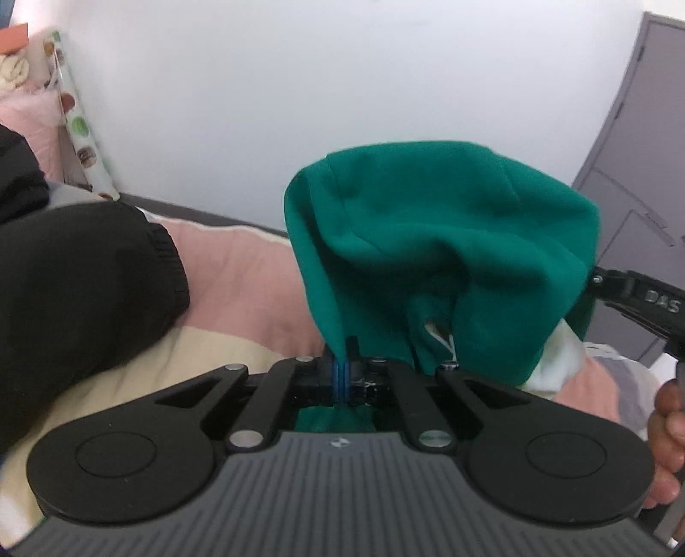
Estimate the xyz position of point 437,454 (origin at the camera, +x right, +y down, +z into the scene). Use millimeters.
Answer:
(19, 37, 55)

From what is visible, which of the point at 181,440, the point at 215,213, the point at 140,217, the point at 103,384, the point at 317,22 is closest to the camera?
the point at 181,440

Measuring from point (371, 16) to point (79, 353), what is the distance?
119.0 cm

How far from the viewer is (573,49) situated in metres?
0.877

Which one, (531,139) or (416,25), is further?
(531,139)

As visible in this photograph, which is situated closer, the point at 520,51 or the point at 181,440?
the point at 181,440

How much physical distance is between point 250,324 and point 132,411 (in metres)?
0.227

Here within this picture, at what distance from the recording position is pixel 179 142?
106.0cm

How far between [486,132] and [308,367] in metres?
1.339

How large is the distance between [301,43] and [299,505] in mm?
1188

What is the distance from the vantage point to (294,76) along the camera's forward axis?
38.41 inches

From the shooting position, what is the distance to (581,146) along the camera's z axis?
116.2cm

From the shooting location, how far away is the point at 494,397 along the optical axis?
0.262 feet

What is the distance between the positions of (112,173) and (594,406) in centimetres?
167.8

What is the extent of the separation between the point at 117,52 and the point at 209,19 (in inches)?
15.13

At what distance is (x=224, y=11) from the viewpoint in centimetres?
78.0

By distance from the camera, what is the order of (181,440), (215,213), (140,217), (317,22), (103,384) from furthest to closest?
(215,213), (317,22), (140,217), (103,384), (181,440)

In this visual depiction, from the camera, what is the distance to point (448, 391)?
0.084 metres

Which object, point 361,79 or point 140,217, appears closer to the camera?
point 140,217

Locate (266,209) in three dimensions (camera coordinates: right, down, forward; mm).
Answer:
(-314, -248, 1300)

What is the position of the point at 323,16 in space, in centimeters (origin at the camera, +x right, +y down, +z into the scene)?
(-6.3, -85.5, 84.8)

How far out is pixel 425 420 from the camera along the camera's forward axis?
0.067m

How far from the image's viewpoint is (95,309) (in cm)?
17.4
